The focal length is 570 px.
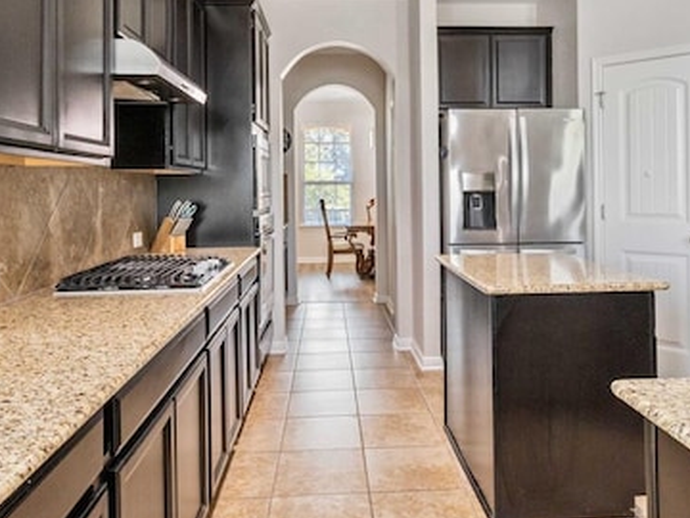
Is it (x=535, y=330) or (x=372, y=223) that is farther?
(x=372, y=223)

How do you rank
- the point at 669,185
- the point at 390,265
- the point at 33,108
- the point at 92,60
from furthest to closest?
the point at 390,265, the point at 669,185, the point at 92,60, the point at 33,108

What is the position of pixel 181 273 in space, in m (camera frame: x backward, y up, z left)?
(-2.21, -0.05, 0.62)

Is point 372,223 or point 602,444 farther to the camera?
point 372,223

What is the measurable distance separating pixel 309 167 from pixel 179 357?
25.4 ft

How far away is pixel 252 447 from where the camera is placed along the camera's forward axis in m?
2.89

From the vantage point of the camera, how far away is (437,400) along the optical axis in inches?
136

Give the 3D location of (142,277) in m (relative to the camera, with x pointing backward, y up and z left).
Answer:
(-2.16, -0.06, 0.75)

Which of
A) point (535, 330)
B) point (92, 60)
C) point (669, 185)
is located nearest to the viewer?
point (92, 60)

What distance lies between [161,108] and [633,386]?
7.80 ft

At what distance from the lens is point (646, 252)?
3.65 meters

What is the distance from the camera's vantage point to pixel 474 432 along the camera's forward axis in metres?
2.44

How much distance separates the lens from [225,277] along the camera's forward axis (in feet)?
8.06

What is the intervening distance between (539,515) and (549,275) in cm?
87

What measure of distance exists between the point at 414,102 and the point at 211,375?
2.67 m

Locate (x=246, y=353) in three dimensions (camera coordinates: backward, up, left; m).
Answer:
(-3.05, -0.48, 0.51)

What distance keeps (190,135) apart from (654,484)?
273 centimetres

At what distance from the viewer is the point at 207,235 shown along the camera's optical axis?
11.9 feet

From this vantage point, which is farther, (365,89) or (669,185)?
(365,89)

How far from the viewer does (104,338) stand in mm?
1445

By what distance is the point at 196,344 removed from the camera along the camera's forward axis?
195cm

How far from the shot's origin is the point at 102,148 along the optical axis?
5.98ft

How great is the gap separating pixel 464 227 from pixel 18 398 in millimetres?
3149
